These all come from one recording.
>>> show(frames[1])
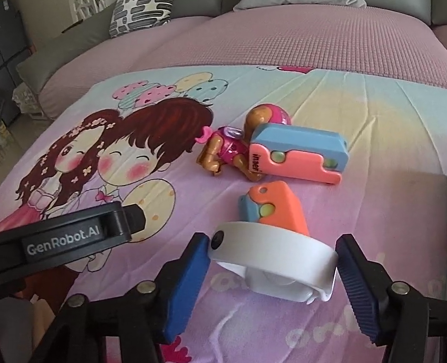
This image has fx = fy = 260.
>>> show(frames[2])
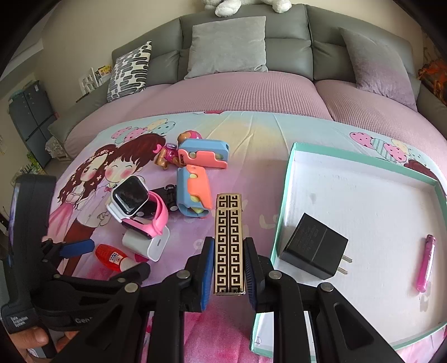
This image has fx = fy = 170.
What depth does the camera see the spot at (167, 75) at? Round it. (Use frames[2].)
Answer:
85 centimeters
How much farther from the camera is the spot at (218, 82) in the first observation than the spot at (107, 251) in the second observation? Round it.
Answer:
17 centimeters
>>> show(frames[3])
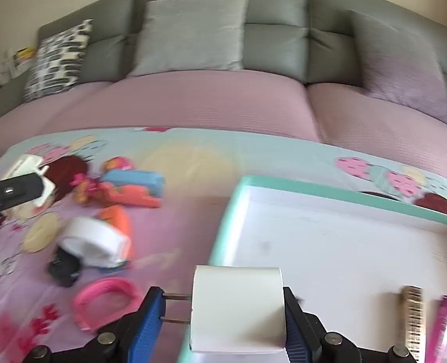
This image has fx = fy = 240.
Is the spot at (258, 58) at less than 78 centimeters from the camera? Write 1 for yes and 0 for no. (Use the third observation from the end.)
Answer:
1
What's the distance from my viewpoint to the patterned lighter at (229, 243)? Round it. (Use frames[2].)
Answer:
11 centimeters
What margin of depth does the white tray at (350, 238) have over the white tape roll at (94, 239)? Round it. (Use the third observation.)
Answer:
5 centimeters
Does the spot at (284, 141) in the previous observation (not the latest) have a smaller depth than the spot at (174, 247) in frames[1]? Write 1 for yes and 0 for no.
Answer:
0
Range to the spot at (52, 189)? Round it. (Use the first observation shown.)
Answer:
28 centimeters
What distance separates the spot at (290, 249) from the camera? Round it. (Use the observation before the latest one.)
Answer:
13 centimeters
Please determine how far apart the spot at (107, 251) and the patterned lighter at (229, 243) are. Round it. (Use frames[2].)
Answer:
16 centimeters
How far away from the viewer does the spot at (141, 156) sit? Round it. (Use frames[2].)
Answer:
30 centimeters
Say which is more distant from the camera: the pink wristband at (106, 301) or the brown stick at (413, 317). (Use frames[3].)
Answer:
The pink wristband
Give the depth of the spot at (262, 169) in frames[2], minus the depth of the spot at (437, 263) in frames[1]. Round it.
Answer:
12 centimeters
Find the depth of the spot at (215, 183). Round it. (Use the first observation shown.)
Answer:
21 centimeters
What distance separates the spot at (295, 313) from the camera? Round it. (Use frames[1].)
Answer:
13 centimeters
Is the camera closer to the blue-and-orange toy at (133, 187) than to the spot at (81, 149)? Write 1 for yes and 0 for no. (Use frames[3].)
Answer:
1
